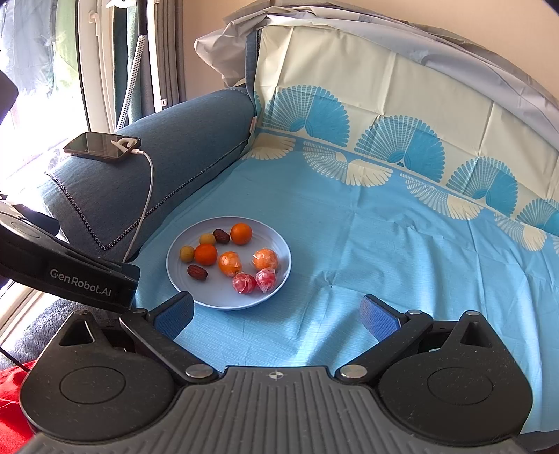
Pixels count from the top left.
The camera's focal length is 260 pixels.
Width of the orange near 241,232 greater than 2.4 centimetres? (yes/no)
=> Yes
How far off is the orange near 241,232 from the red fruit near 243,283?
=> 10.7 centimetres
Estimate how far from the lens the phone near 92,145 is.
=> 37.6 centimetres
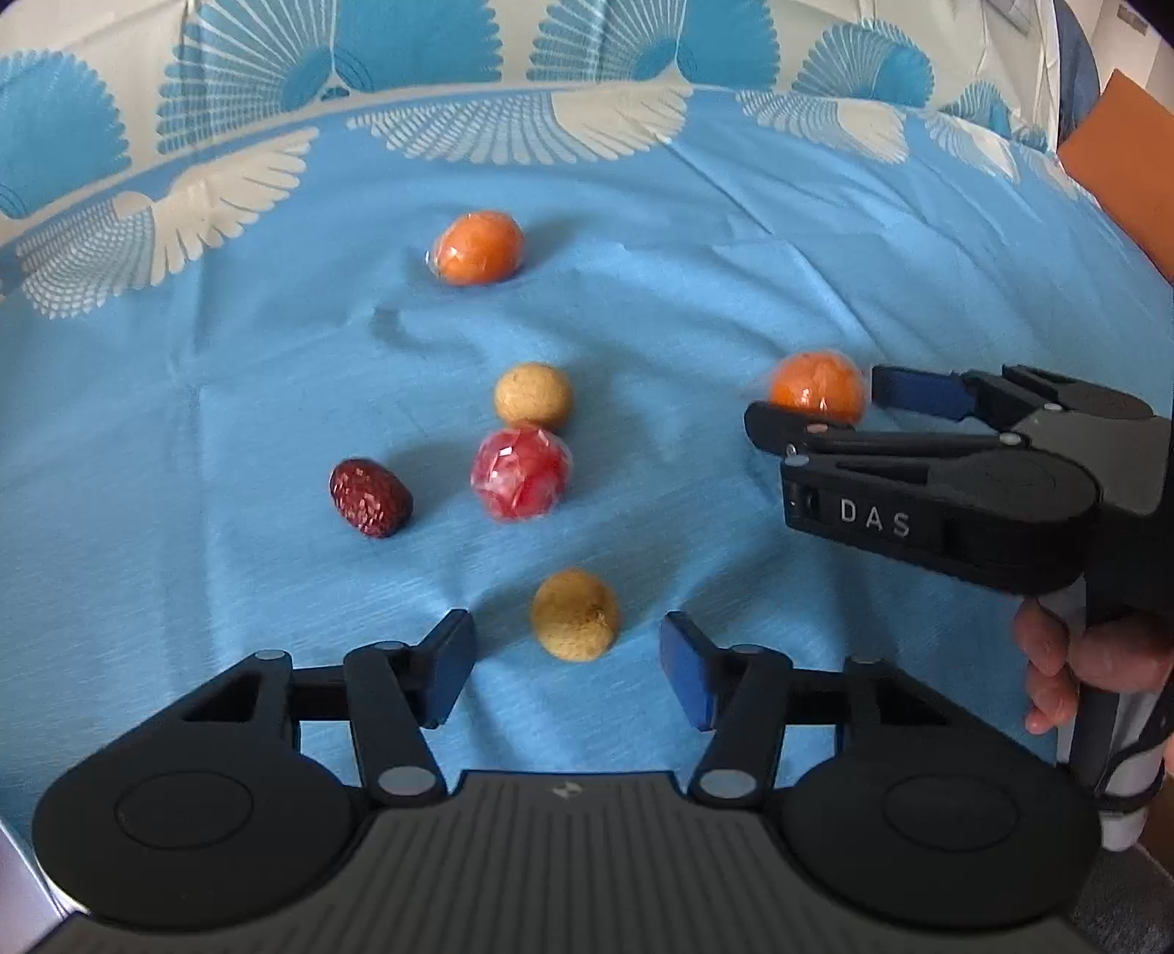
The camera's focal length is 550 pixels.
Width of the red sweet-like ball near 519,478 greater than 1 centimetre? (yes/no)
=> Yes
How far off is the small round fruit near 572,610 from the red fruit near 368,494?
=> 7.5 centimetres
Estimate how far from the lens the small round fruit near 572,610 is.
=> 15.0 centimetres
